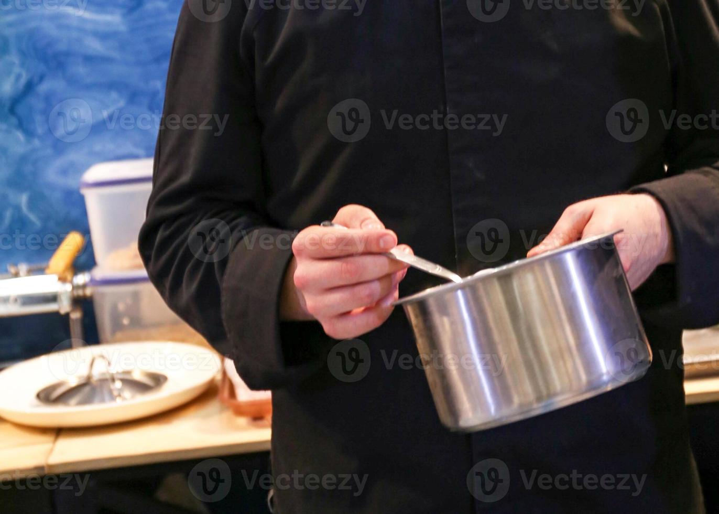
Prompt: Who's farther from the camera here, the stainless steel saucepan or the spot at pixel (407,190)?
Response: The spot at pixel (407,190)

Prompt: Depth of the metal spoon from the viewer? No need to be exact.
Response: Roughly 0.78 metres

Prompt: In three-dimensional space, how far apart are the metal spoon at (412,260) and the stainless steel saucepan at (529,336)? No need to be exact.
Response: Roughly 0.10 metres

Prompt: How far away from the viewer does the spot at pixel (346,28) sit? No need to be exact.
Response: Roughly 0.90 metres

Prompt: distance from camera to the spot at pixel (429,226)? No need to be exact.
Response: Roughly 0.90 metres

Prompt: Find the depth of the spot at pixel (436,54). No need to be exact.
Response: Roughly 0.90 metres

